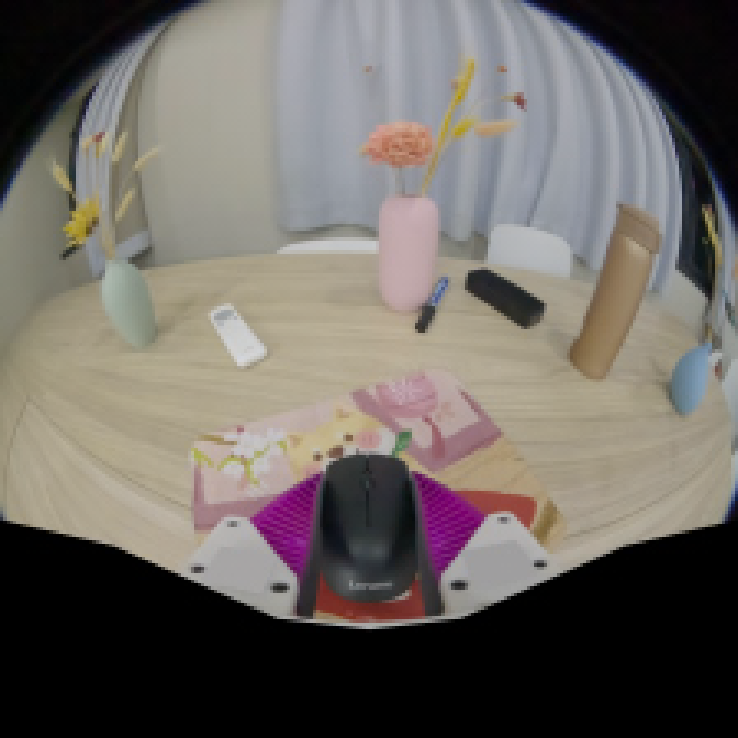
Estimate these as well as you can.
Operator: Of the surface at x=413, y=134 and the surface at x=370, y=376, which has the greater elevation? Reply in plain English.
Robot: The one that's higher is the surface at x=413, y=134.
